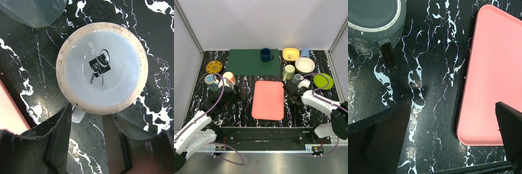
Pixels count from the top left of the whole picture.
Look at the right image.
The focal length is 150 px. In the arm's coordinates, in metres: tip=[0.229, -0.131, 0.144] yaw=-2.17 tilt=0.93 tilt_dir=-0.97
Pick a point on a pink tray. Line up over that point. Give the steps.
Pink tray: pixel (503, 69)
Spot straight below the gripper: (422, 94)
Offset right in the picture ≈ 0.195 m
Offset up in the picture ≈ 0.056 m
Picture right, in the arm's axes = (cos(yaw), sin(yaw)) = (cos(-2.17), sin(-2.17)) = (-0.564, -0.826)
Picture up, in the arm's axes = (-sin(yaw), cos(yaw)) = (0.826, -0.564)
Move = offset right × picture right + offset up × picture up = 0.195 × (-0.564, -0.826) + 0.056 × (0.826, -0.564) = (-0.064, -0.193) m
Goal = tip + move = (0.229, -0.131) + (-0.064, -0.193) = (0.165, -0.324) m
Distance to move = √((-0.064)² + (-0.193)²) = 0.203 m
Lined up before moving (within 0.02 m)? 0.203 ≥ 0.02, so no
